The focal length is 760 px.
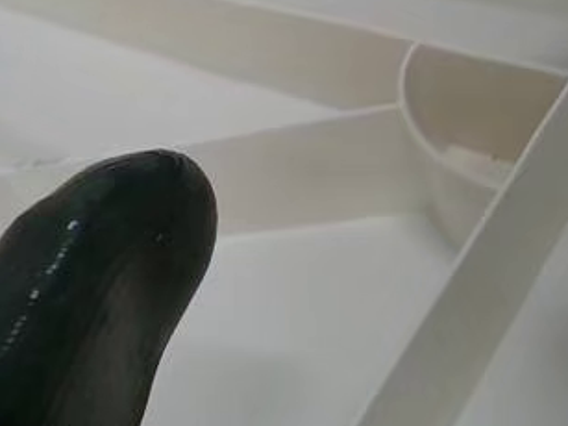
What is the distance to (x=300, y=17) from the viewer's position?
19.9cm

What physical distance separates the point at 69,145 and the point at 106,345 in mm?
181

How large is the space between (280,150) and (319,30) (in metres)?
0.041

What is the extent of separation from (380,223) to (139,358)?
0.103 meters

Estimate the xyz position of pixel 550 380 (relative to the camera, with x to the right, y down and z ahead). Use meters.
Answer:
(0.047, 0.030, 0.133)

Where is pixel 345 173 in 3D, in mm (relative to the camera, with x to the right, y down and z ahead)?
(14, -9, 173)

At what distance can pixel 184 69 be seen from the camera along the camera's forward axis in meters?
0.247

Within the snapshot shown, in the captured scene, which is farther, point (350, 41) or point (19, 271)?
point (350, 41)

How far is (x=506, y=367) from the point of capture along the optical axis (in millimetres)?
140

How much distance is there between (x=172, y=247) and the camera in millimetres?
88

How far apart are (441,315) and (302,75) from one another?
0.321ft

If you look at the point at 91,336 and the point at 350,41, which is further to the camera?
the point at 350,41

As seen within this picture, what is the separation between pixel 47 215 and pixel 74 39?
0.222 meters

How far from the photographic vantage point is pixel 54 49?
11.12 inches

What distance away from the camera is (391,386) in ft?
0.430

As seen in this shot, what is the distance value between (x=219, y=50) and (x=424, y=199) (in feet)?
0.306

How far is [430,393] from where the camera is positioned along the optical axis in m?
0.136

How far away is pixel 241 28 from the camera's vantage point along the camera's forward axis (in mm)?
220

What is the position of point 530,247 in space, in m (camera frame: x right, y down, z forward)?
(0.048, 0.007, 0.145)

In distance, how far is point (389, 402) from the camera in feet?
0.430
